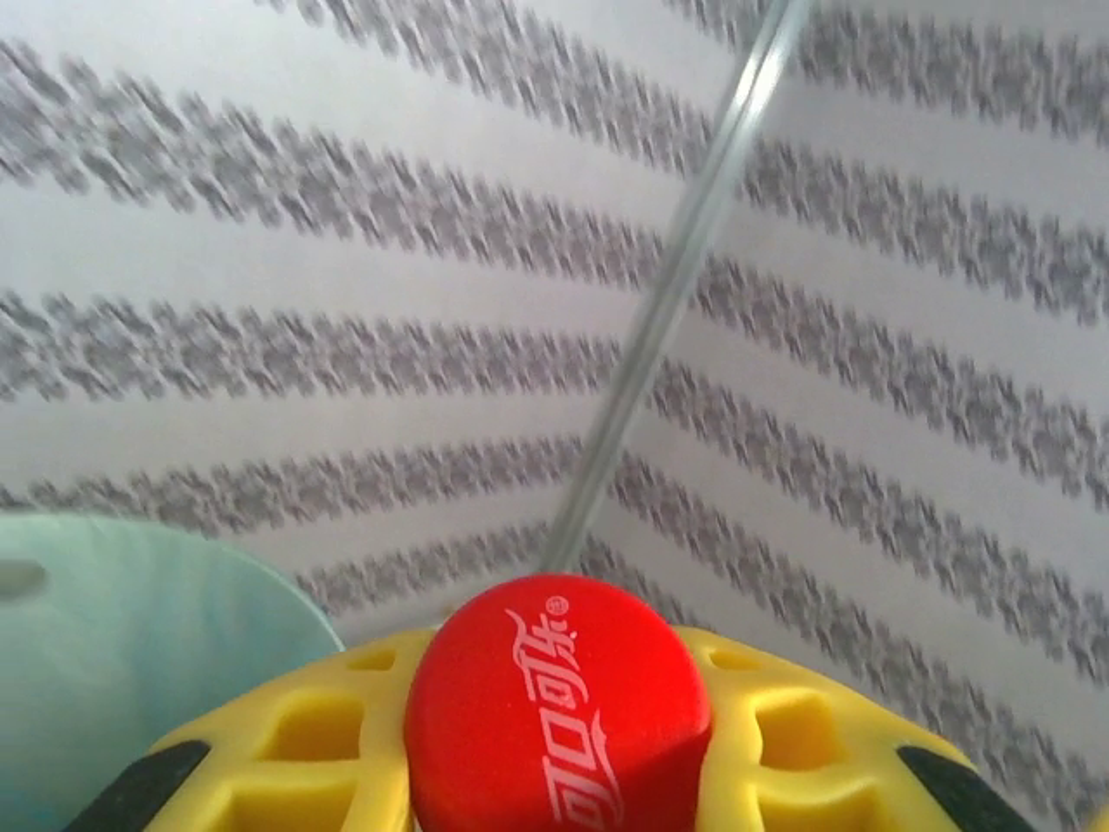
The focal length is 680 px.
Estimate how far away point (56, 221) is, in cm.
39.1
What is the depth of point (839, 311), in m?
0.703
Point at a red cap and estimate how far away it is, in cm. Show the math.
Location: (560, 718)
Edge pixels: (408, 703), (709, 703)
Span in the image = 709 − 408 = 301 px
Actual span ≈ 3.0 cm
Distance from the camera = focal length × actual span ÷ span in the image = 680 × 3.0 ÷ 301 = 6.8 cm
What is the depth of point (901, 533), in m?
0.674
